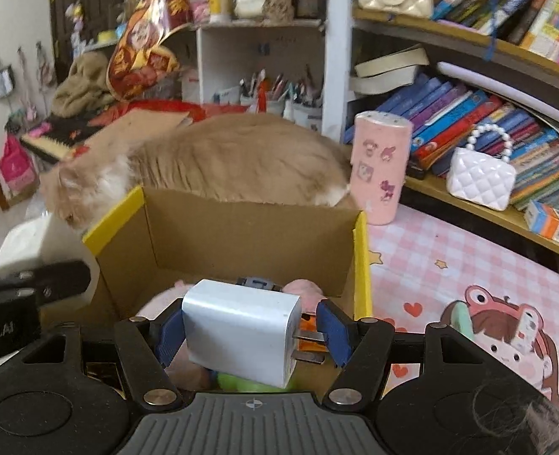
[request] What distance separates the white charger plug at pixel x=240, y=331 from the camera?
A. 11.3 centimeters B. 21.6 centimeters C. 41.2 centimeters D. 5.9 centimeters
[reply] A. 11.3 centimeters
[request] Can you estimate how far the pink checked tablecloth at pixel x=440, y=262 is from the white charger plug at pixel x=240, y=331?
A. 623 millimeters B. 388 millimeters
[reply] B. 388 millimeters
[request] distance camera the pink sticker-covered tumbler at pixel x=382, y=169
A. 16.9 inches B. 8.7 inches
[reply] A. 16.9 inches
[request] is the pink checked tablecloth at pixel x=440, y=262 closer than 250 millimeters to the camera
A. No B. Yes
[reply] A. No
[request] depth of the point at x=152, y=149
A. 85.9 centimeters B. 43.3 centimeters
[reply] B. 43.3 centimeters
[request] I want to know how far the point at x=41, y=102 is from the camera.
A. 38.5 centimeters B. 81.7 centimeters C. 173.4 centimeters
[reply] C. 173.4 centimeters
